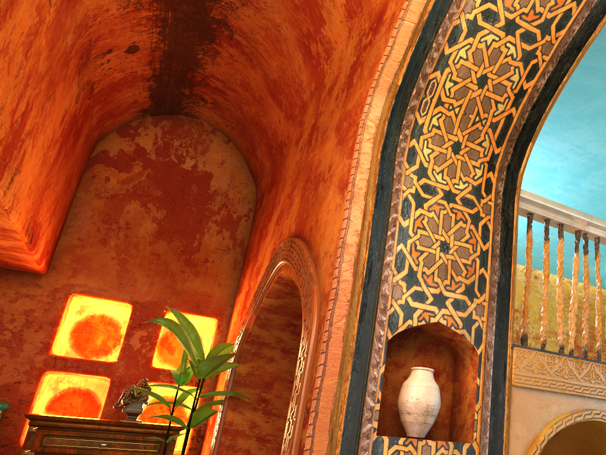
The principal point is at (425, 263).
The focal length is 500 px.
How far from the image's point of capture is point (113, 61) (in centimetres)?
516

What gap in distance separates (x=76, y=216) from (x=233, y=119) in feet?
7.20

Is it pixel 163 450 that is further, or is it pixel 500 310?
pixel 163 450

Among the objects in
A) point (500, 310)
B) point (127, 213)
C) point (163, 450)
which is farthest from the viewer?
point (127, 213)

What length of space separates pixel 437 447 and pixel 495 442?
1.32ft

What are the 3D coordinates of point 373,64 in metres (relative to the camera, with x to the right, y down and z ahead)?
(-0.38, -1.38, 3.49)

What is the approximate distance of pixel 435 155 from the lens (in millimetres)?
3261

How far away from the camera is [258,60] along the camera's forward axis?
5537 millimetres

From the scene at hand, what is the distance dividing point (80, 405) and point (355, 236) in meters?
5.44

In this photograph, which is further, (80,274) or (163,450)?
(80,274)

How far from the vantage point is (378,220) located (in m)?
2.95

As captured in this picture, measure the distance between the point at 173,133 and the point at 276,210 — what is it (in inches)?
96.2

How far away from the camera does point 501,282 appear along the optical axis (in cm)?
330

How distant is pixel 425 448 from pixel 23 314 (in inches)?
206

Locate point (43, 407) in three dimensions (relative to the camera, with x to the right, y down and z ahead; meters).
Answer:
(-4.53, 1.72, 6.04)

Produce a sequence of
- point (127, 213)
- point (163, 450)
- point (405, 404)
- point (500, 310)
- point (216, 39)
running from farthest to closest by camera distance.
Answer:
point (127, 213)
point (216, 39)
point (163, 450)
point (500, 310)
point (405, 404)

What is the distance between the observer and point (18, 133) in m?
3.61

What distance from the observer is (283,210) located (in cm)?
514

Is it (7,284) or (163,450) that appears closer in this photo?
(163,450)

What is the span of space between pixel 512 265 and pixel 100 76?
4.76m

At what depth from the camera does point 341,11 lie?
4.21 meters

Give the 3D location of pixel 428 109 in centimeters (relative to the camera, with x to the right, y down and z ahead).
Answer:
(1, -98, 320)

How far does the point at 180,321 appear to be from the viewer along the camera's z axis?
531 centimetres
